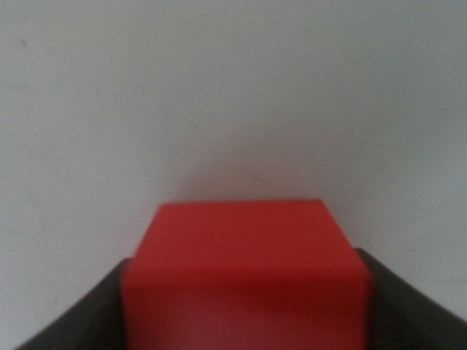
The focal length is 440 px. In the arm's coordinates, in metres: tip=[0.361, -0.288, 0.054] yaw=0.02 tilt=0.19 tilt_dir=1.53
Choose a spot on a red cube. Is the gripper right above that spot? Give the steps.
Red cube: pixel (246, 272)
Where the gripper would land: (252, 282)
Gap right in the image ≈ -0.002 m
Gap up in the image ≈ 0.011 m
Image right, in the arm's axes = (cos(yaw), sin(yaw)) = (cos(0.02), sin(0.02)) = (1.000, 0.020)
Image up, in the arm's axes = (-sin(yaw), cos(yaw)) = (-0.020, 1.000)
Move = gap right × image right + gap up × image up = -0.002 × (1.000, 0.020) + 0.011 × (-0.020, 1.000) = (-0.002, 0.011) m
Goal = tip + move = (0.361, -0.288) + (-0.002, 0.011) = (0.359, -0.277) m
Distance to move = √((-0.002)² + 0.011²) = 0.011 m
Lined up (within 0.02 m)? 0.011 < 0.02, so yes
